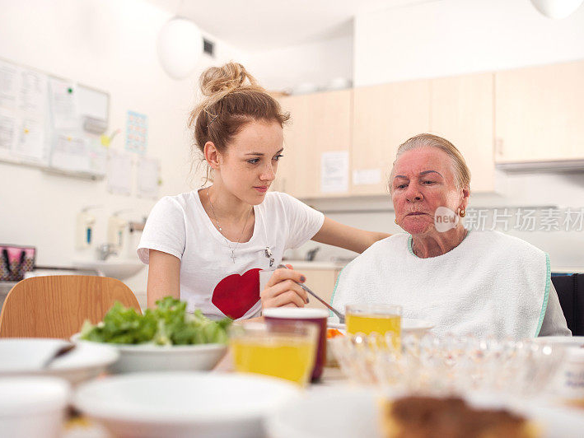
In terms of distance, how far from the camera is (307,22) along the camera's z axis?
4.92 meters

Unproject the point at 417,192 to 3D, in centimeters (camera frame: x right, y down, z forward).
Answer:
(36, -8, 157)

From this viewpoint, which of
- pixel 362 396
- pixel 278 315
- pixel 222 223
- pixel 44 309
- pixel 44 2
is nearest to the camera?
pixel 362 396

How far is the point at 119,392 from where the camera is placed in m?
0.53

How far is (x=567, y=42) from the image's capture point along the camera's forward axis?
4.00m

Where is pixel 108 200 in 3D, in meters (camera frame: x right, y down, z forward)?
(-1.40, -0.14, 4.14)

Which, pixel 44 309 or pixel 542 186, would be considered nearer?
pixel 44 309

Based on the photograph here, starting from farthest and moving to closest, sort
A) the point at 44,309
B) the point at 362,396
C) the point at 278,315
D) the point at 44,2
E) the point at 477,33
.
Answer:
the point at 477,33 > the point at 44,2 > the point at 44,309 > the point at 278,315 > the point at 362,396

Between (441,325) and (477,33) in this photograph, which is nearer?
(441,325)

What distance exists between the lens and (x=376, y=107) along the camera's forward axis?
14.9 feet

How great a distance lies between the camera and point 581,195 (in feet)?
13.1

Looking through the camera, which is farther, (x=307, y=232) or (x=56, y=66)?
(x=56, y=66)

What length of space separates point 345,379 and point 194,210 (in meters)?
1.06

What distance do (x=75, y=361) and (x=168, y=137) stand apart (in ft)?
14.0

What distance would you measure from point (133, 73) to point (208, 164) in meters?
2.86

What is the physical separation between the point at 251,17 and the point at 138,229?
83.9 inches

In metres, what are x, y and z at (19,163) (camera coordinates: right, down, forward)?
(-1.75, -0.36, 3.48)

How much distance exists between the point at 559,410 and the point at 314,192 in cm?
430

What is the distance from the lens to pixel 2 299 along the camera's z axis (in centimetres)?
339

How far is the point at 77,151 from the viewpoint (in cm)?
384

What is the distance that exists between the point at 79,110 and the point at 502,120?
3071 mm

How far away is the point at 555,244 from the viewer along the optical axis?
4.04 metres

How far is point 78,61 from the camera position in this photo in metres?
3.93
